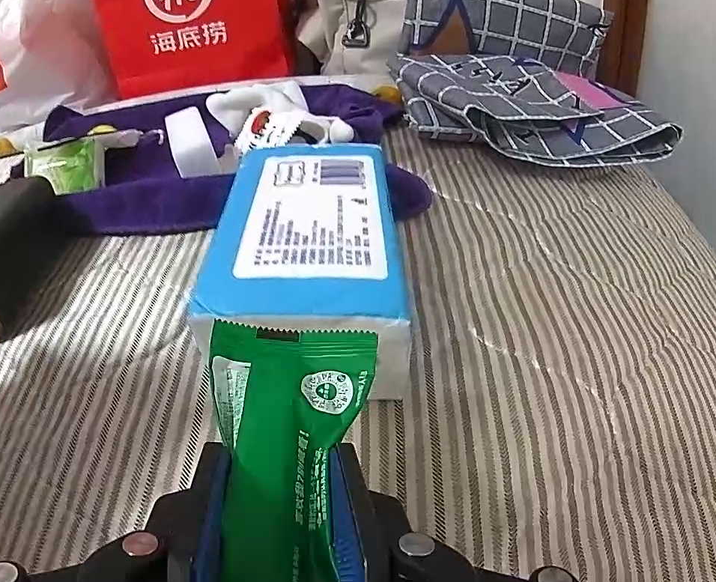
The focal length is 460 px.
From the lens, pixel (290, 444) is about 12cm away.
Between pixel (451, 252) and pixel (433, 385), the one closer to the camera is pixel (433, 385).
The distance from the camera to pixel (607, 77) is 58cm.
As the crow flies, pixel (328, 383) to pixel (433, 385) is 10cm.
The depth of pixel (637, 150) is 37cm.
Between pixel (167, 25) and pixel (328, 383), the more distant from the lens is pixel (167, 25).
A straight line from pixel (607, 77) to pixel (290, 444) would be 72cm long.
